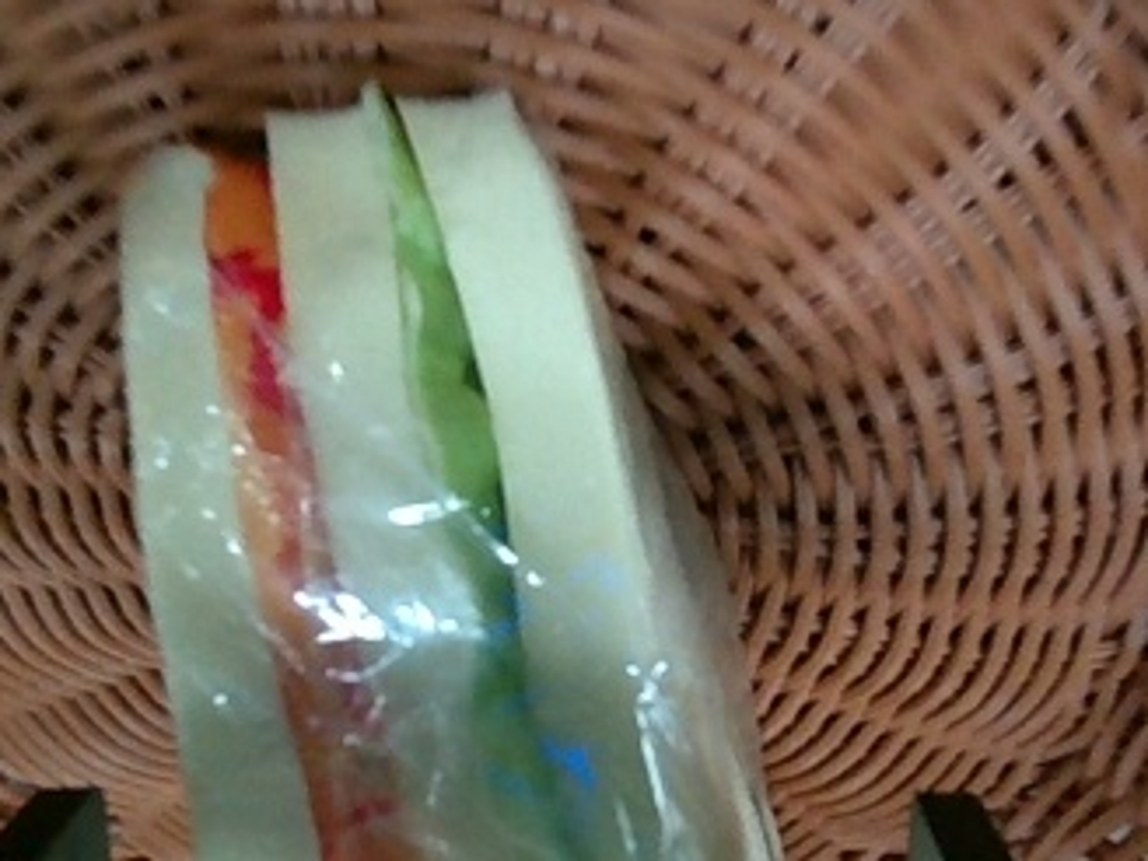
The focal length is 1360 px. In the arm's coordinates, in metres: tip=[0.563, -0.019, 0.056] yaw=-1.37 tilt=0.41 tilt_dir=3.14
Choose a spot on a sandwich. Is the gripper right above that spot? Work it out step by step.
Sandwich: pixel (435, 708)
Where the gripper would land: (562, 574)
Gap right in the picture ≈ -0.004 m
Gap up in the picture ≈ 0.035 m (measured parallel to the ground, though from here the point appears below the landing spot)
Picture right, in the arm's axes = (cos(yaw), sin(yaw)) = (cos(-1.37), sin(-1.37)) = (0.199, -0.980)
Picture up, in the arm's axes = (-sin(yaw), cos(yaw)) = (0.980, 0.199)
Move = gap right × picture right + gap up × picture up = -0.004 × (0.199, -0.980) + 0.035 × (0.980, 0.199) = (0.034, 0.011) m
Target = tip + move = (0.563, -0.019) + (0.034, 0.011) = (0.597, -0.008) m
Length of the move = √(0.034² + 0.011²) = 0.036 m
Lined up (within 0.02 m)? 0.036 ≥ 0.02, so no
